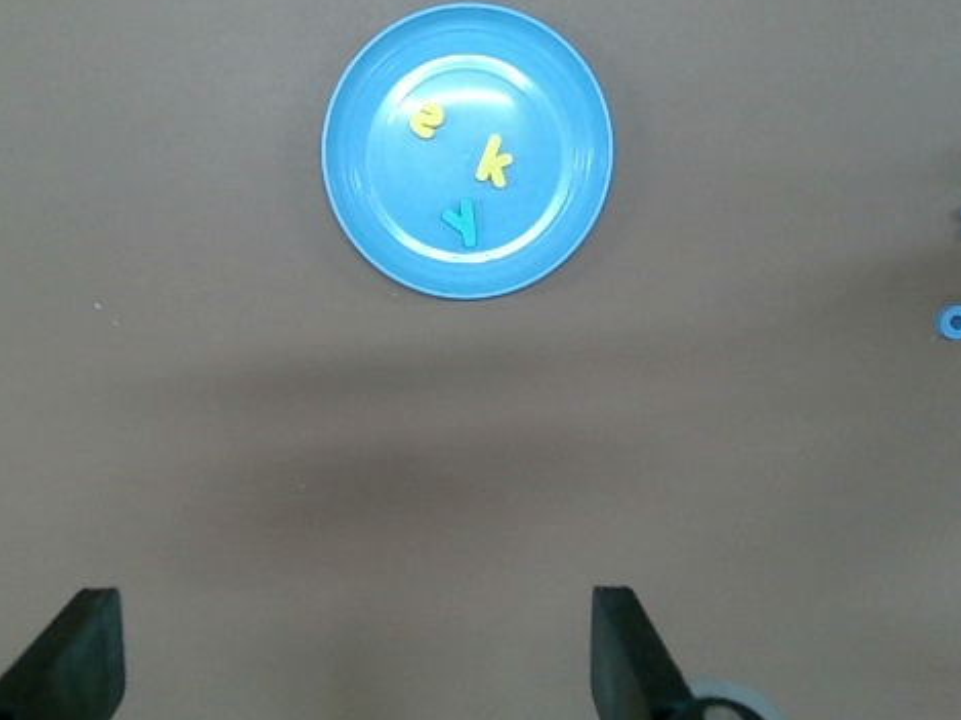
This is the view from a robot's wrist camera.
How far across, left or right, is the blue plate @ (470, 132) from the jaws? right by 51 millimetres
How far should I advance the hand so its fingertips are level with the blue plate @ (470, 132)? about 404 millimetres
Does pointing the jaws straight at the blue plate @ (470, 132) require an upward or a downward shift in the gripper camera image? up
